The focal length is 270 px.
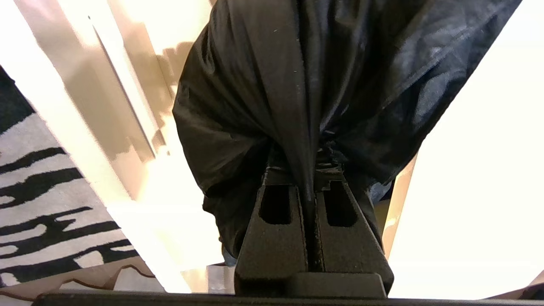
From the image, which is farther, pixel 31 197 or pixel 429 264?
pixel 31 197

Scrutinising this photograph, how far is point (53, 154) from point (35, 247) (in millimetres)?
323

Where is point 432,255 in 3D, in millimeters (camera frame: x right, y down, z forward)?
(173, 110, 295)

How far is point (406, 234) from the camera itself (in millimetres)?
252

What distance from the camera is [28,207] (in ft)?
2.107

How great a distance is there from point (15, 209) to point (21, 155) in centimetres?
16.8

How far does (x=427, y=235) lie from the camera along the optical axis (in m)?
0.264

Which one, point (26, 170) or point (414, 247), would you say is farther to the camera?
point (26, 170)

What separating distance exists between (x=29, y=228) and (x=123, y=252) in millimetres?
231

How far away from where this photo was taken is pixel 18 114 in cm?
51.8

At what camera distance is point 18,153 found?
0.562 m

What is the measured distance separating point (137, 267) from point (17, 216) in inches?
13.37

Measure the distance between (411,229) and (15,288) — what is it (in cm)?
107.4

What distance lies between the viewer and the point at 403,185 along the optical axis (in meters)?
0.210

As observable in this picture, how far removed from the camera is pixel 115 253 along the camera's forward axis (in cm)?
78.9

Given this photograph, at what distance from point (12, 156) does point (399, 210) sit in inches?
28.54

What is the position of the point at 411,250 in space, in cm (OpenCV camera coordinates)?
(13.9, 9.8, 27.4)

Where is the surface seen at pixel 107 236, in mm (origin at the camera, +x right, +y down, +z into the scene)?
(-453, 226, 747)

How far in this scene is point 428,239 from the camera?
0.887 ft

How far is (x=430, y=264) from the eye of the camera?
12.16 inches
